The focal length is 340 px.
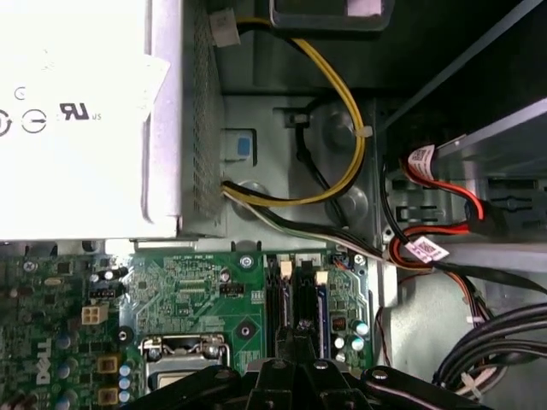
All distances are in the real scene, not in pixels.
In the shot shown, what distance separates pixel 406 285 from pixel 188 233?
0.20 meters

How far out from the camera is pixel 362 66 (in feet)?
0.64

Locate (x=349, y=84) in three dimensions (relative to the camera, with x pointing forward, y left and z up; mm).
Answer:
(219, -50, 82)

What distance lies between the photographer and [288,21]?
0.08 meters

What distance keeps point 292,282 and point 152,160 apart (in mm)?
153

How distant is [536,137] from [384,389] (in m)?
0.12

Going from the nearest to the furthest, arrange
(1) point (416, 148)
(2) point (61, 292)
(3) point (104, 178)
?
1. (3) point (104, 178)
2. (1) point (416, 148)
3. (2) point (61, 292)

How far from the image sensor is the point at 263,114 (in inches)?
9.37

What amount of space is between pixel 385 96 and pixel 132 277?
20.8 centimetres

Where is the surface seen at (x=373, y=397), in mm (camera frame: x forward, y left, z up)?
(94, -28, -53)

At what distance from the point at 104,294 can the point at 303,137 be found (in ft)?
0.54

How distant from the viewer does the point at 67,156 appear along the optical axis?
0.247ft

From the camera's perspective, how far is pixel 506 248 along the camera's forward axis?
120 millimetres

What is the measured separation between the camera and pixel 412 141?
173mm

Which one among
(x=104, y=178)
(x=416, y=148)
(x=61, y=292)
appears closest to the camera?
(x=104, y=178)

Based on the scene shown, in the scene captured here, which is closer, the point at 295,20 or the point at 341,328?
the point at 295,20

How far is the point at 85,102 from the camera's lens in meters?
0.08

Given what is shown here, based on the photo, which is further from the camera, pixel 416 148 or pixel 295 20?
pixel 416 148

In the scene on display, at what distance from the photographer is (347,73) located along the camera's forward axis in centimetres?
20.4

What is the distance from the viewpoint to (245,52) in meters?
0.18

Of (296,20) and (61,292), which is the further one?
(61,292)

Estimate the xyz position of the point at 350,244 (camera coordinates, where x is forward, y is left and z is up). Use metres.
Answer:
(0.214, -0.049, -0.022)

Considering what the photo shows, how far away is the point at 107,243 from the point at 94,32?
16.6 cm
